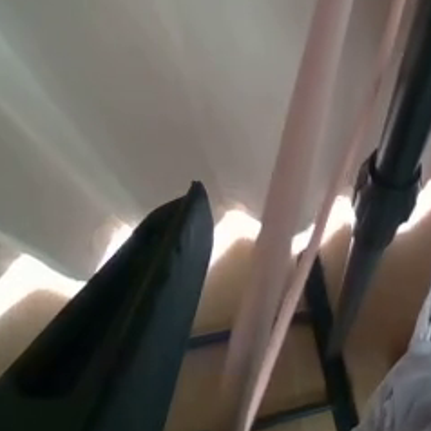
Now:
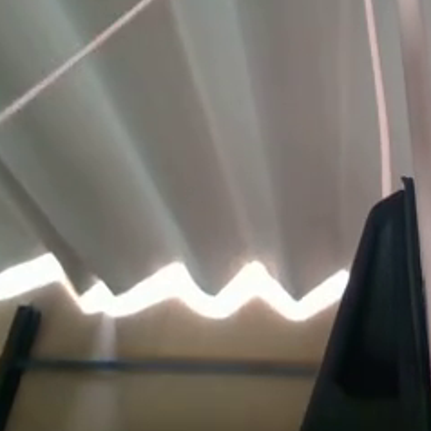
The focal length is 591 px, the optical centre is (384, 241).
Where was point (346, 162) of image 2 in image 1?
[208, 113]
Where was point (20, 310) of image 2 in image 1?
out of view
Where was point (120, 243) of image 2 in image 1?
out of view
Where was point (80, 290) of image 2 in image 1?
out of view
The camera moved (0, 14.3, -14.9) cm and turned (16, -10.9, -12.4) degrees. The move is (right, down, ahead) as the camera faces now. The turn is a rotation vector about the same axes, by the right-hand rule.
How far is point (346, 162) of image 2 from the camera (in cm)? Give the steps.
Same point in image 1: (208, 113)
Lens distortion: small
Without the rotation = (208, 113) rotated by (-16, 10.9, 12.4) degrees = (340, 260)
Disparity in y = 260 - 162 = 98 px
Pixels from centre = 260 - 241 = 19 px
Depth = (focal length * move down - pixels from centre * move ahead) / disparity = (591 * 14.3 - 19 * (-14.9)) / 98 = (8451.3 - (-283.1)) / 98 = 8734.4 / 98 = 89.1 cm
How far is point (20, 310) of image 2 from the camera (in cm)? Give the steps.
Same point in image 1: out of view, so can't triangulate
Depth by eye: about 112.3 cm
